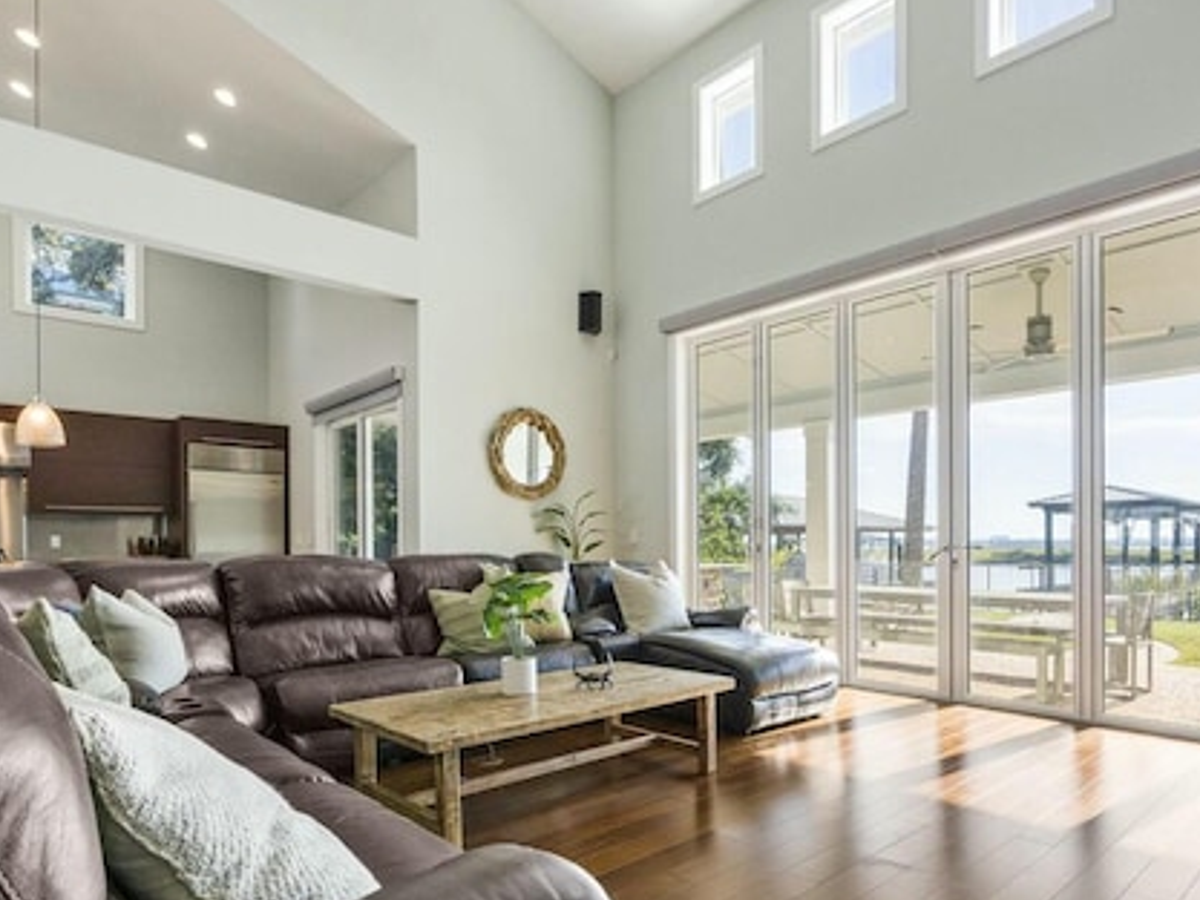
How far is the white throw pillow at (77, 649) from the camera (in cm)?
203.9
